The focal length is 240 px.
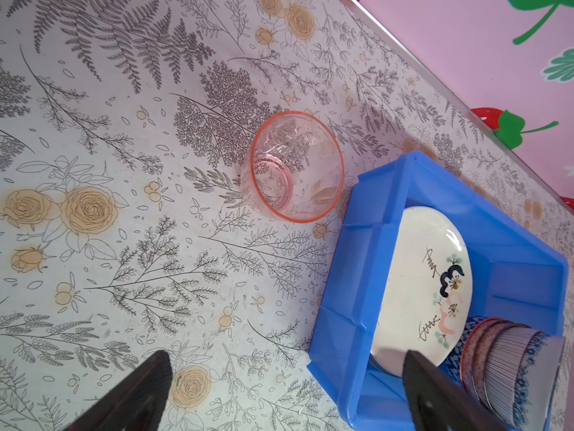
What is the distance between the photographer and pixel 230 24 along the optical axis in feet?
0.90

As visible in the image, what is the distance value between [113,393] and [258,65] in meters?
0.30

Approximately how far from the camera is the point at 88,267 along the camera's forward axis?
0.21 meters

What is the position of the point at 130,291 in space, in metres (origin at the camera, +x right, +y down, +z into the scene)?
(-0.145, 0.066, 0.222)

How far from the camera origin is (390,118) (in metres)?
0.36

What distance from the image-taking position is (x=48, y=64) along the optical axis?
210 mm

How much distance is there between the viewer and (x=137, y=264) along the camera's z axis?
22.6 centimetres

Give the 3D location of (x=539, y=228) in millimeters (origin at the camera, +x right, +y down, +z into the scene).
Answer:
(558, 27, 526)

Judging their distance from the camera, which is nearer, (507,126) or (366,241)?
(366,241)

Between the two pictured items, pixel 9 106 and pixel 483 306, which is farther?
pixel 483 306

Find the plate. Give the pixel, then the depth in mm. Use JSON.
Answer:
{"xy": [420, 284], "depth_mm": 321}

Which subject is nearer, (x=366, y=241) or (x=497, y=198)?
(x=366, y=241)

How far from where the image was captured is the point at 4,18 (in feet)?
0.66

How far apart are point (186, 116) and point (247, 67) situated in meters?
0.09

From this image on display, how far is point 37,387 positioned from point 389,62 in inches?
20.59

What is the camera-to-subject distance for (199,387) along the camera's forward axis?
24.1 cm

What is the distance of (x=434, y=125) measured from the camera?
0.40 m

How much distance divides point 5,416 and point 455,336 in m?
0.48
